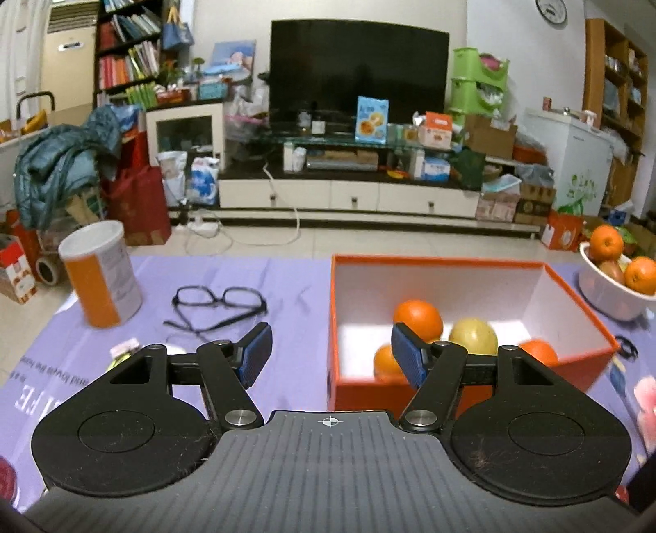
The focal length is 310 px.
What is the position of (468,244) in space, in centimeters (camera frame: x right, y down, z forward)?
(71.7, -6.6, 155.2)

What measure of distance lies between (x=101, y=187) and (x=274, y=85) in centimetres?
107.1

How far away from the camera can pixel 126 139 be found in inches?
49.38

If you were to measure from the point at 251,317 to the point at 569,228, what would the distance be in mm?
1938

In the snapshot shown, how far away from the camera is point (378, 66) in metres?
1.456

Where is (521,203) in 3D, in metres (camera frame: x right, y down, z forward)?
(1.079, -0.304, 1.523)

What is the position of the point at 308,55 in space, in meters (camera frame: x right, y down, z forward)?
(-0.152, -1.113, 1.435)

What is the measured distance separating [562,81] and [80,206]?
317.7 centimetres

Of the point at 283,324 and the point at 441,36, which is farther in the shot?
the point at 441,36

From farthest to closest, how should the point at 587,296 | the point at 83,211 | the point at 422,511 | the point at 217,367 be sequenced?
the point at 83,211, the point at 587,296, the point at 217,367, the point at 422,511

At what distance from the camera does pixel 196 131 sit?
1.484 metres

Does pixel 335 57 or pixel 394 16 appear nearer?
pixel 335 57

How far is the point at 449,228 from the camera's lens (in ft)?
5.399

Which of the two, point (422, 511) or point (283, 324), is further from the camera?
point (283, 324)

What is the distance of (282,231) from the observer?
1.543 m

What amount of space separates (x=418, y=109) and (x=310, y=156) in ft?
2.260

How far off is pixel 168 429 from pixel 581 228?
2.186 meters

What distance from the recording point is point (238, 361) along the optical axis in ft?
0.320

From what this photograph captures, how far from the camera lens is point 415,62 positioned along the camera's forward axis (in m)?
1.426

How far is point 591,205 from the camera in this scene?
5.044ft

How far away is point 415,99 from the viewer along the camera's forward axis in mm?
1539

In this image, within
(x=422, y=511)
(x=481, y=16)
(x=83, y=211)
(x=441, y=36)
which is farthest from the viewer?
(x=481, y=16)

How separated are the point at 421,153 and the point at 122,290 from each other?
146.7cm
